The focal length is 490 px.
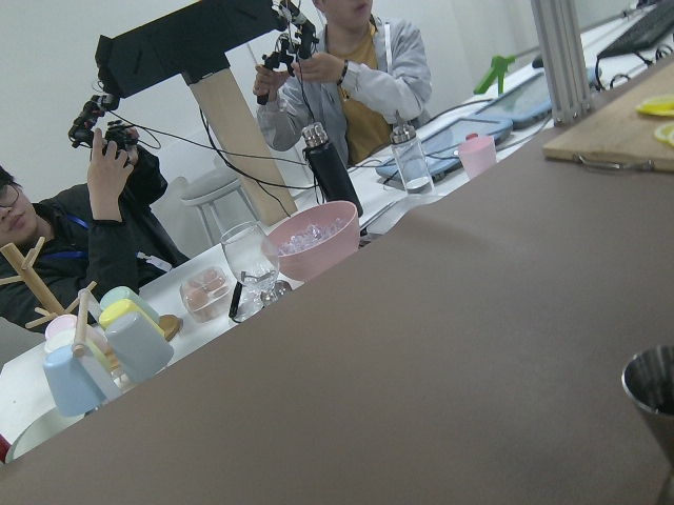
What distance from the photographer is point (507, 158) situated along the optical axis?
0.818 metres

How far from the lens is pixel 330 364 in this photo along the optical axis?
535mm

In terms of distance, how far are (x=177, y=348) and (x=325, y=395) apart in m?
0.517

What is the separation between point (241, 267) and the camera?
74.0 centimetres

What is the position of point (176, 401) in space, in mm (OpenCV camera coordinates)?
(-193, 175, 587)

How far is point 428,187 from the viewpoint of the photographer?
3.336 feet

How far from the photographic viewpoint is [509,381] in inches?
16.56

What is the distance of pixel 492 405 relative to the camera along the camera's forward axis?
1.332 ft

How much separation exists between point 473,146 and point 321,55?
0.581 m

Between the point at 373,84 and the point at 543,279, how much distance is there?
3.424 ft

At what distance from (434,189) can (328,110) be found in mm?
754

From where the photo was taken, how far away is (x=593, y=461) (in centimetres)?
33.4

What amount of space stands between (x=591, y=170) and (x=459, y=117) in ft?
2.376

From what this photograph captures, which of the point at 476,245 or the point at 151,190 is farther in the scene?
the point at 151,190

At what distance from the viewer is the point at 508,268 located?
55.8cm

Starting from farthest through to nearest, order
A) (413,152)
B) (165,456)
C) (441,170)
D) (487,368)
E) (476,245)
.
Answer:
(441,170), (413,152), (476,245), (165,456), (487,368)

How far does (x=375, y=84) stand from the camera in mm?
1418

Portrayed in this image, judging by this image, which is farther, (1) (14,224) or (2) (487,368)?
(1) (14,224)

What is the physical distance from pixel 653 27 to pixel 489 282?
1.303m

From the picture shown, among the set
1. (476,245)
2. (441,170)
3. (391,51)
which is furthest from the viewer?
(391,51)

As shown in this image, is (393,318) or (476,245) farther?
(476,245)

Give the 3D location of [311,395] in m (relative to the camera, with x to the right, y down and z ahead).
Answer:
(-0.027, 0.144, 0.505)

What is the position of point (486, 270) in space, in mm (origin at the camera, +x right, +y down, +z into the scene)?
(174, 18, 573)
